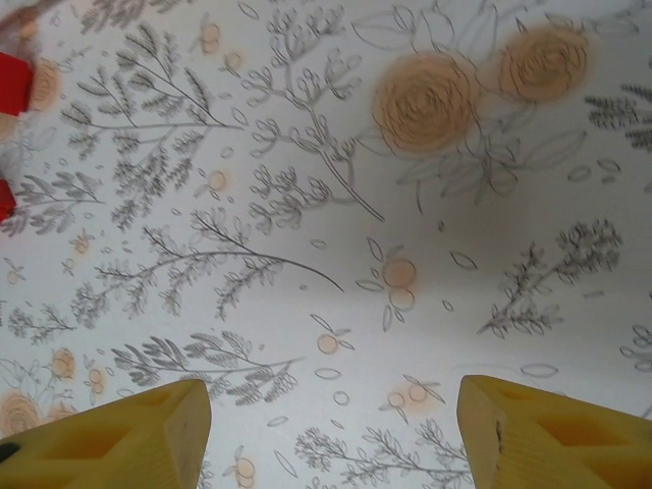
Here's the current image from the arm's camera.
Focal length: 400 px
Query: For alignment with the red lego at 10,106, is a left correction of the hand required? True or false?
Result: true
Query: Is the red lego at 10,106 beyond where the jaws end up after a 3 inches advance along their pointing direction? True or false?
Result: true
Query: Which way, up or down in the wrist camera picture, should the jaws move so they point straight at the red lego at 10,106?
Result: up
